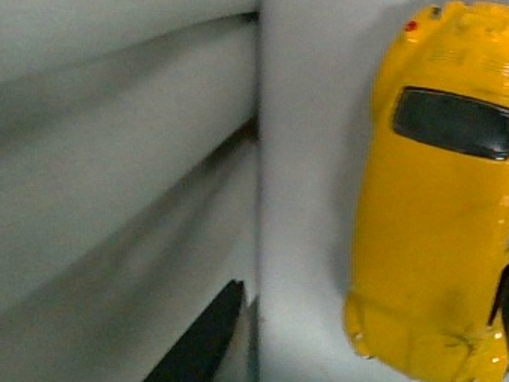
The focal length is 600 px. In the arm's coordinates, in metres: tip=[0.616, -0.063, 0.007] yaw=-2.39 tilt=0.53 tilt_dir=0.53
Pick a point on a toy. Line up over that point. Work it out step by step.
Toy: at (478, 89)
Where the gripper would land: (425, 209)
Gap right in the picture ≈ 0.006 m
Gap up in the picture ≈ 0.026 m
Picture right, in the arm's axes = (cos(yaw), sin(yaw)) = (cos(-2.39), sin(-2.39)) = (-0.731, -0.683)
Picture up, in the arm's axes = (-sin(yaw), cos(yaw)) = (0.683, -0.731)
Move = gap right · picture right + gap up · picture up = 0.006 · (-0.731, -0.683) + 0.026 · (0.683, -0.731) = (0.013, -0.023) m
Goal = tip + move = (0.616, -0.063) + (0.013, -0.023) = (0.629, -0.086) m
Distance to move = √(0.013² + (-0.023)²) = 0.026 m
Lined up to begin with (within 0.02 m)? 0.026 ≥ 0.02, so no
